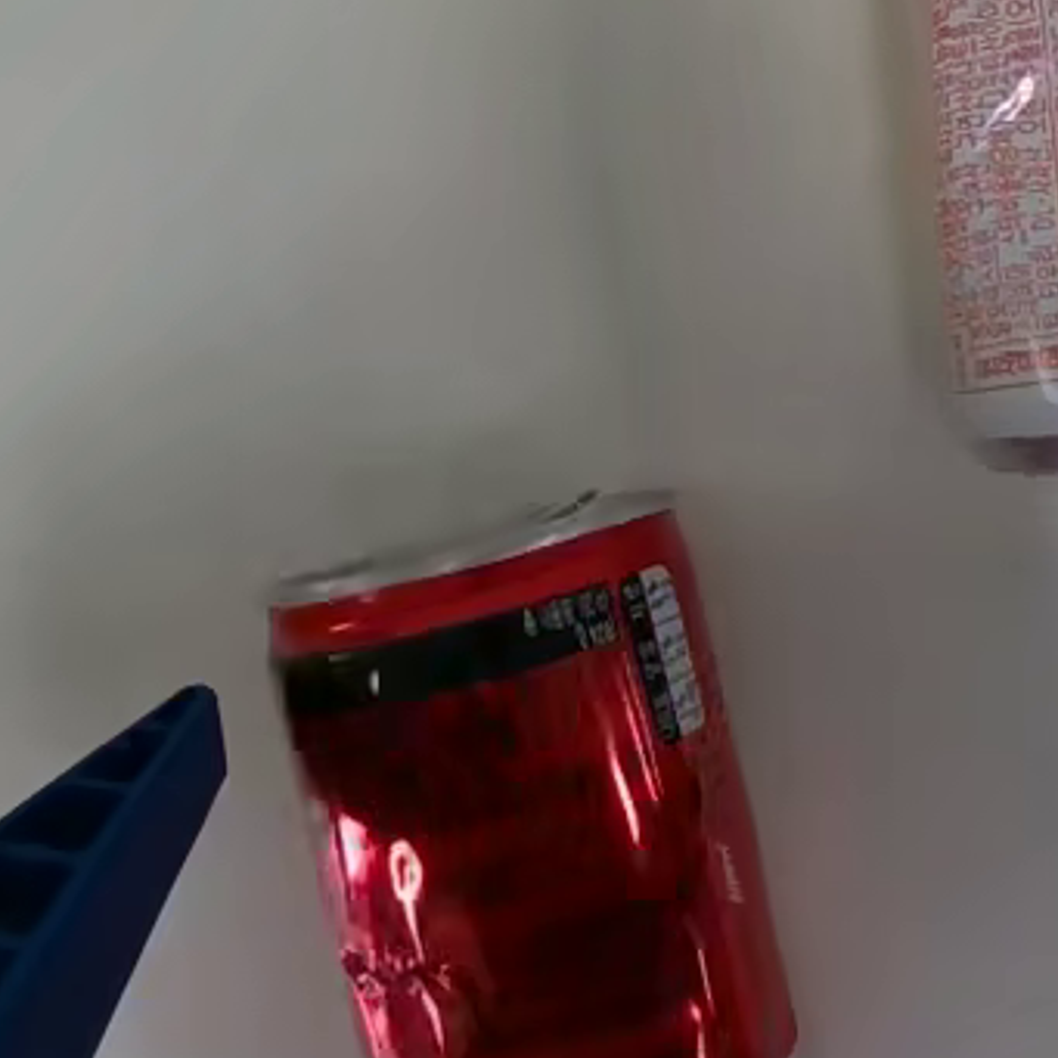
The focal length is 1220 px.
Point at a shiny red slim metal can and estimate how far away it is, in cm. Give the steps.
Location: (569, 944)
Endpoints: (356, 1006), (767, 910)
Span in pixels = √((767 − 356)² + (1006 − 910)²) = 422 px
Actual span ≈ 4.6 cm
Depth = focal length × actual span ÷ span in pixels = 1220 × 4.6 ÷ 422 = 13.3 cm
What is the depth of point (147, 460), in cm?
17.9
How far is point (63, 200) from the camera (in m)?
0.18
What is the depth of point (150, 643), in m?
0.18
